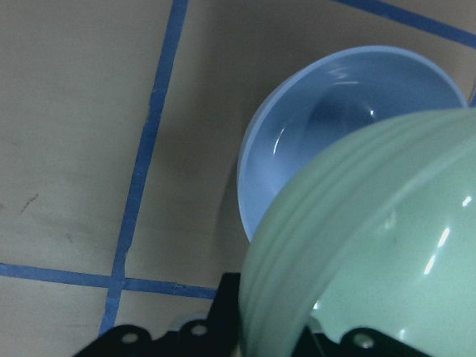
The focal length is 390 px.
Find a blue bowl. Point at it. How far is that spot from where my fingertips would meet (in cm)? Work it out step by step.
Where the fingertips would meet: pixel (241, 297), depth ≈ 16.0 cm
Blue bowl: pixel (354, 88), depth ≈ 26.4 cm
Ahead = object depth - fingertip depth = 26.4 - 16.0 = 10.4 cm
Right of the fingertips ≈ 8.5 cm
Down from the fingertips ≈ -10.6 cm
Straight-line distance = √(ahead² + right² + down²) = √(10.4² + 8.5² + (-10.6)²) = 17.1 cm
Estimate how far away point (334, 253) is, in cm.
9.3
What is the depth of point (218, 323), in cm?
11.6
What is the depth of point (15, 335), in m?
0.287
